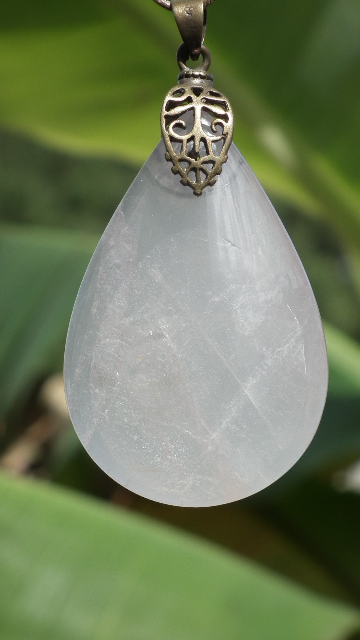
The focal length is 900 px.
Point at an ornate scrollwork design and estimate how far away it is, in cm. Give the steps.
Pixel: (196, 131)
Endpoints: (193, 70), (199, 195)
Size in pixels = √((199 − 193)² + (195 − 70)²) = 125 px
True size ≈ 1.5 cm
Depth = focal length × true size ÷ size in pixels = 900 × 1.5 ÷ 125 = 10.8 cm
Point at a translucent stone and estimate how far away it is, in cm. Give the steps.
Pixel: (195, 343)
Endpoints: (162, 143), (195, 504)
Size in pixels = √((195 − 162)² + (504 − 143)²) = 363 px
True size ≈ 4.3 cm
Depth = focal length × true size ÷ size in pixels = 900 × 4.3 ÷ 363 = 10.7 cm
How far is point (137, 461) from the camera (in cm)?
10.9
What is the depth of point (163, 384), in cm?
10.7
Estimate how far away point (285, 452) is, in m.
0.11
